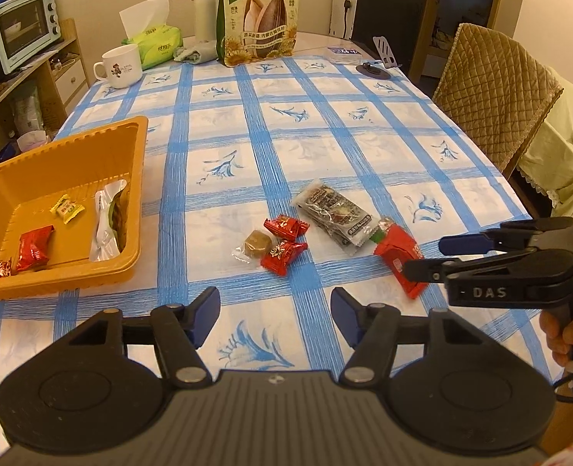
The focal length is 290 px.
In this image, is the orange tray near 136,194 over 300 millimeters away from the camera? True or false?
false
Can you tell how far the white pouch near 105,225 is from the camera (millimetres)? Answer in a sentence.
Measured from the camera, the white pouch near 105,225 is 248 millimeters away.
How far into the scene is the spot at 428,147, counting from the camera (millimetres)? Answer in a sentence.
Relative to the camera, the spot at 428,147 sits at a depth of 413 millimeters.
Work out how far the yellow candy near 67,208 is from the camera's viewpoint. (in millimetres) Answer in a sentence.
The depth of the yellow candy near 67,208 is 268 millimeters.
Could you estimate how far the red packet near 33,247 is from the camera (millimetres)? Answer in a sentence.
Along the camera's viewing axis, the red packet near 33,247 is 215 millimeters out.
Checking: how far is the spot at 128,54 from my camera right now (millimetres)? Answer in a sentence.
The z-distance from the camera to the spot at 128,54 is 438 millimeters.
